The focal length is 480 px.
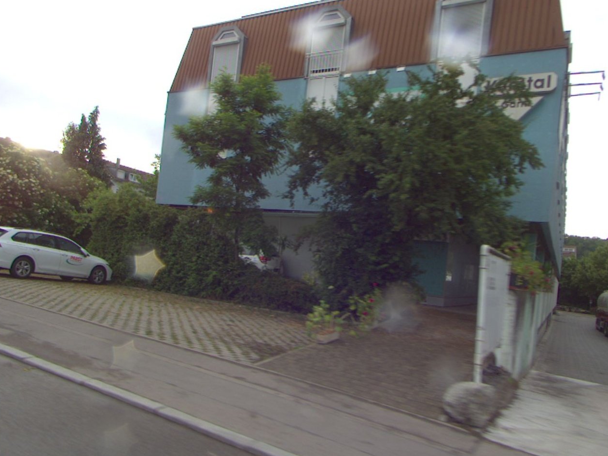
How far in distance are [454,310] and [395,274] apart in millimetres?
4411

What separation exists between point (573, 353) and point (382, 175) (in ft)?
57.4

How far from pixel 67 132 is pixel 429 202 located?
41.7 metres

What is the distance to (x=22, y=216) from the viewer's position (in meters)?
19.4

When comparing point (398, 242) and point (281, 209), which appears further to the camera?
point (281, 209)

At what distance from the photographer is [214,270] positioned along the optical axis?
49.7 feet

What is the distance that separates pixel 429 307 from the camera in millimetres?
15877

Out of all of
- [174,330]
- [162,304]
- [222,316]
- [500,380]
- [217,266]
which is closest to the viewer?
[500,380]

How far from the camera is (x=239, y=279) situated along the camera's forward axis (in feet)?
48.3

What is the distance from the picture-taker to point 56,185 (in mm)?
21187

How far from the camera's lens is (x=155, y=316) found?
955 cm

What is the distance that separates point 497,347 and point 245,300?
865 cm

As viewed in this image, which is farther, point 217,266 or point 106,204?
point 106,204

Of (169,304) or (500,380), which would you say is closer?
(500,380)

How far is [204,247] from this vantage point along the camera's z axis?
15686mm

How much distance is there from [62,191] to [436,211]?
714 inches

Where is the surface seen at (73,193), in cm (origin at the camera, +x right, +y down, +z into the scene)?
(-1050, -150, 2153)

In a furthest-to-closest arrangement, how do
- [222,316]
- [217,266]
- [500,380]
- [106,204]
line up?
1. [106,204]
2. [217,266]
3. [222,316]
4. [500,380]

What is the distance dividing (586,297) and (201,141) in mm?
77043

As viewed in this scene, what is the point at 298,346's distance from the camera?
27.2 feet

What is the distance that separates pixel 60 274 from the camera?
582 inches

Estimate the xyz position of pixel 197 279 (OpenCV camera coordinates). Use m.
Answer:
(-3.49, 1.61, 15.42)

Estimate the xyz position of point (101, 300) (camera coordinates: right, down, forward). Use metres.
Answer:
(-4.77, 1.64, 11.00)
